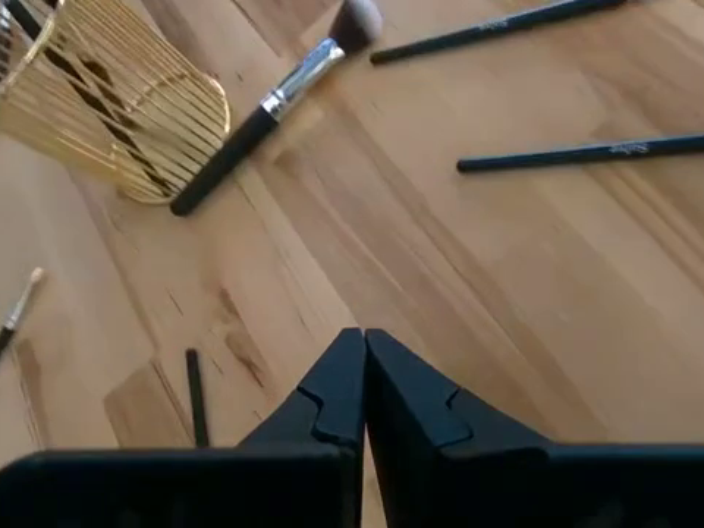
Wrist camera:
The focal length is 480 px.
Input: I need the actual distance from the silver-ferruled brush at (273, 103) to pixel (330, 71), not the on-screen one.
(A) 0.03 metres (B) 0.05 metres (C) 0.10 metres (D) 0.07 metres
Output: (A) 0.03 metres
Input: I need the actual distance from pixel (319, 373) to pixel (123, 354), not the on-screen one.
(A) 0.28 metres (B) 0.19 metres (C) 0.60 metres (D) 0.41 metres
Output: (B) 0.19 metres
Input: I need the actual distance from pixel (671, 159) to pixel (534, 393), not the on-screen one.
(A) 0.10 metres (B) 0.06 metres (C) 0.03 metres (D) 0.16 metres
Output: (A) 0.10 metres
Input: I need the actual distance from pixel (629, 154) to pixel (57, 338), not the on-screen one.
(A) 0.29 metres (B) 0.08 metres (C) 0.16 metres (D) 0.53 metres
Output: (A) 0.29 metres
